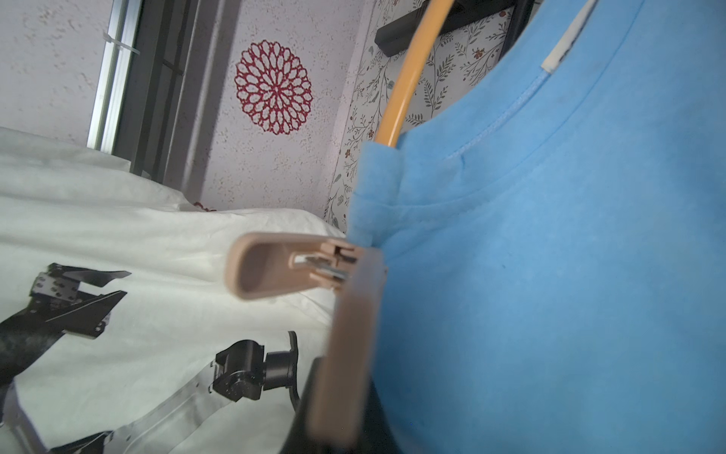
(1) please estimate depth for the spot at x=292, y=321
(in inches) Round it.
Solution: Roughly 12in.
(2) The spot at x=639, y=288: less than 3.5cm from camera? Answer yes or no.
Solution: No.
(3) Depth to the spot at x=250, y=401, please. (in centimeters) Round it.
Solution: Roughly 26cm.
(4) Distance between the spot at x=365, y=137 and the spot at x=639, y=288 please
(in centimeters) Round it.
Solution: Roughly 50cm.
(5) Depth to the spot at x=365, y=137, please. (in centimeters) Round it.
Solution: Roughly 54cm.
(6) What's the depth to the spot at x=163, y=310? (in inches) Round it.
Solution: Roughly 10in.
